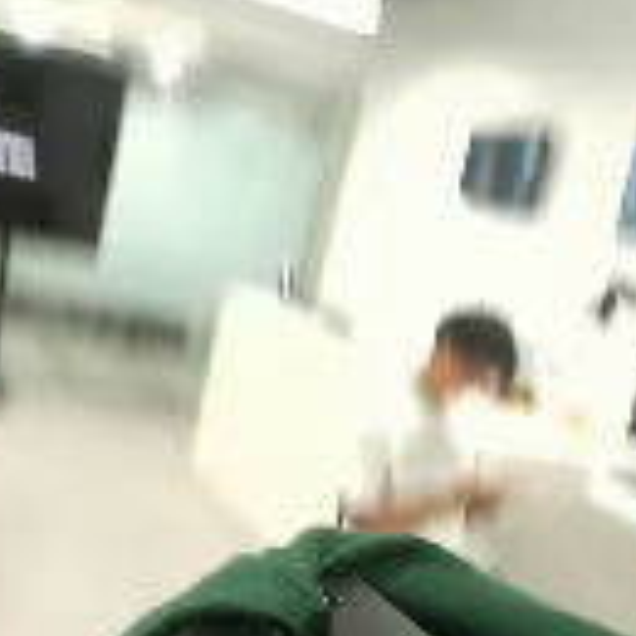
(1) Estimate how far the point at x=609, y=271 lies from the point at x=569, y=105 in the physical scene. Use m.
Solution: 0.7
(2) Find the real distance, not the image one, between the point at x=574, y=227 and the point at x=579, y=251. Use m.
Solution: 0.1
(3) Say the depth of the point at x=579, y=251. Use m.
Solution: 4.4
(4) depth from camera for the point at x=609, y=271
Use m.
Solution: 4.2
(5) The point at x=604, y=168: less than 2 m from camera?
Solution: no
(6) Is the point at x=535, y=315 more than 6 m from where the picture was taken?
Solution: no
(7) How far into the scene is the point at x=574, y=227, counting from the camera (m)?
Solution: 4.4
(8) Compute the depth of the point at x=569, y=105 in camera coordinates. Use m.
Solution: 4.5
